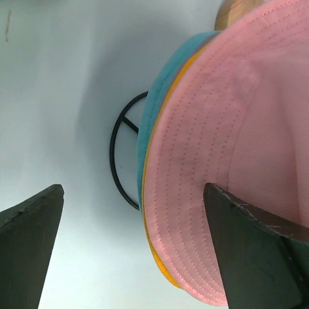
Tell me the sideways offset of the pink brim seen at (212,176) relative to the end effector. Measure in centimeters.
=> Roughly 4.5 centimeters right for the pink brim seen at (212,176).
